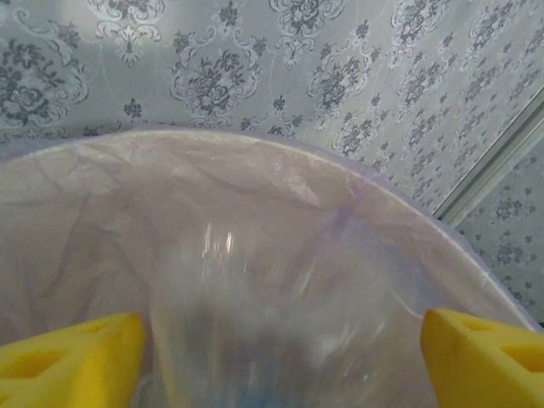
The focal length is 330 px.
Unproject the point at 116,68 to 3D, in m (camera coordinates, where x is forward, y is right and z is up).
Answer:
(0.198, -0.096, 0.081)

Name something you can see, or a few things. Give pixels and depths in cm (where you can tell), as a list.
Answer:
- pink liner [255, 188]: 20.6 cm
- bin [408, 212]: 18.4 cm
- clear bottle [280, 323]

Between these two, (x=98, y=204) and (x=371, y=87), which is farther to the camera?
(x=371, y=87)

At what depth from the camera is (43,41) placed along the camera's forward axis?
0.171 metres

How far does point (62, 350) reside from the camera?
0.070m

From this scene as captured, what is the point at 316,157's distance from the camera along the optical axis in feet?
0.634

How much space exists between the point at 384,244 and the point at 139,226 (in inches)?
5.82

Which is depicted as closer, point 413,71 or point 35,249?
point 35,249

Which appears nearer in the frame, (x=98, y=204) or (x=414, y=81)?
(x=98, y=204)

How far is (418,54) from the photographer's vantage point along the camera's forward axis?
1.040 feet

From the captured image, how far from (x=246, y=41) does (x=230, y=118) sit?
0.200 ft

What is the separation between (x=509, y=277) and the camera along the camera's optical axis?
627 millimetres

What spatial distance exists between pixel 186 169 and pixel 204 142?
0.063 ft

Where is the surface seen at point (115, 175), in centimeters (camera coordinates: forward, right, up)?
(16.9, -8.2, 1.5)

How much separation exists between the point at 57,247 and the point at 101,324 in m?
0.118

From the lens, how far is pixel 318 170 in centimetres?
19.5

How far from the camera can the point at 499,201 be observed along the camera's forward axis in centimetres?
61.7

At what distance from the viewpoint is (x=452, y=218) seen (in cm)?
69.0
